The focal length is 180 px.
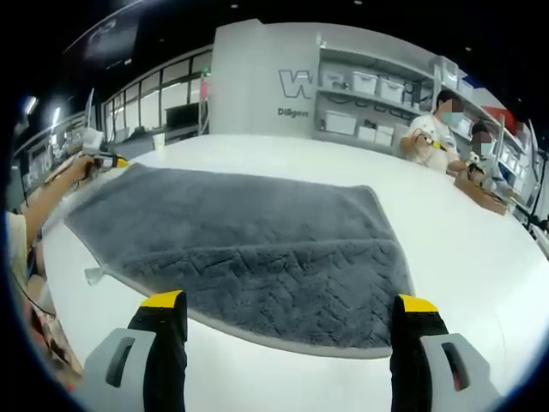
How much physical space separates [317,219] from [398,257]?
12.4 cm

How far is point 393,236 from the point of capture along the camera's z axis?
0.230 m

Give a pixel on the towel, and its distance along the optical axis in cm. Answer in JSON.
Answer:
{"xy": [249, 240], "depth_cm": 21.1}

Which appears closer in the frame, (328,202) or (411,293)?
(411,293)

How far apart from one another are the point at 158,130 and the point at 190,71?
183.9cm

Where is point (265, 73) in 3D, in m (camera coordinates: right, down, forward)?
(-0.278, -2.113, 2.105)

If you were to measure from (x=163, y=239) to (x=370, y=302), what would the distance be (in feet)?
0.815

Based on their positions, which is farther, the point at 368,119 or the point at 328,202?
the point at 368,119

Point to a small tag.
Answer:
(94, 275)

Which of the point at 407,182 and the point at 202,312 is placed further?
the point at 407,182

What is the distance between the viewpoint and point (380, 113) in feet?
6.781

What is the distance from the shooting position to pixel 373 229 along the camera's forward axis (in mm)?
240

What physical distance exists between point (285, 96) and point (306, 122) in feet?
1.698

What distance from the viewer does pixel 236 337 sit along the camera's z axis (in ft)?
0.385

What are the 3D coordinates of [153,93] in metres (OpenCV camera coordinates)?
(-3.385, -3.141, 2.958)

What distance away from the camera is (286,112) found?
95.02 inches

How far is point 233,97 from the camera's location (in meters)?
2.307

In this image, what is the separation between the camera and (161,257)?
0.563ft

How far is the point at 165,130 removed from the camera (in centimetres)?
209.5
